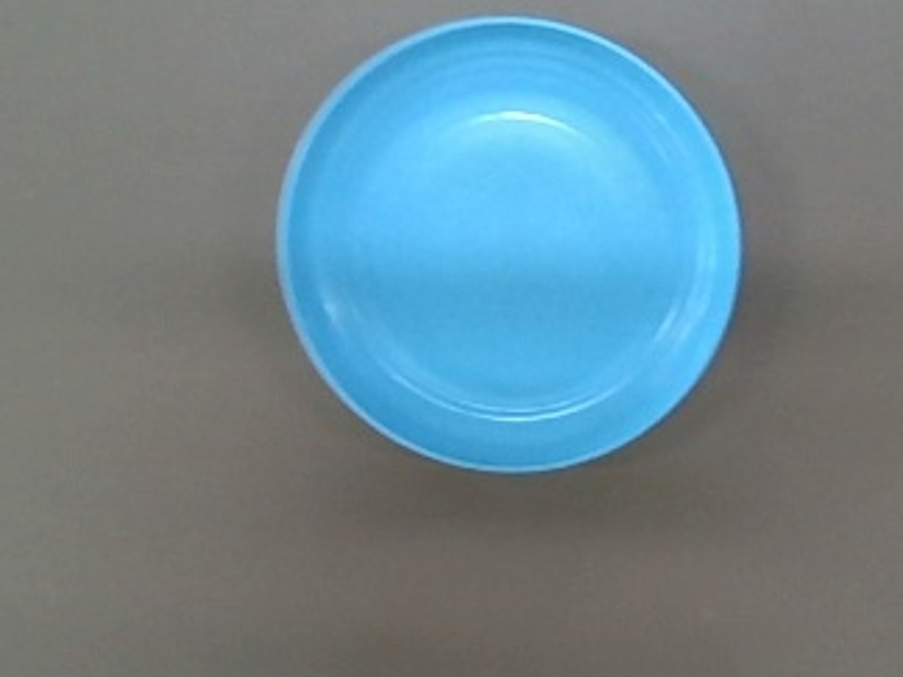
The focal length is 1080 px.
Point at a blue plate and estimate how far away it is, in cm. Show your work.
Location: (511, 246)
Edge pixels: (277, 243), (739, 243)
Size in the image = 739 - 277 = 462 px
True size ≈ 19.8 cm
Depth = focal length * true size / size in the image = 1080 * 19.8 / 462 = 46.3 cm
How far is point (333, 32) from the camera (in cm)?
46.1
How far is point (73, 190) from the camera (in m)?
0.482
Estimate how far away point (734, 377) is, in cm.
49.9
